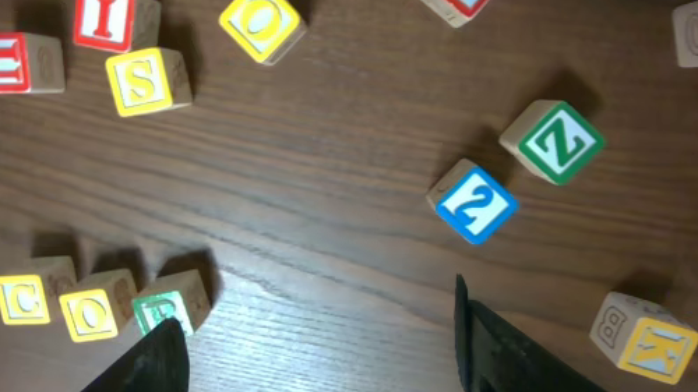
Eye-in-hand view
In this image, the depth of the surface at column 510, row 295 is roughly 26.8 cm.
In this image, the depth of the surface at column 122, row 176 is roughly 25.8 cm.
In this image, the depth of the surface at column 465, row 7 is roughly 20.6 cm.
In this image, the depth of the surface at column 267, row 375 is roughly 28.4 cm.
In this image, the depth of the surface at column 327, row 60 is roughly 24.1 cm.
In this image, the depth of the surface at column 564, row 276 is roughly 26.5 cm.
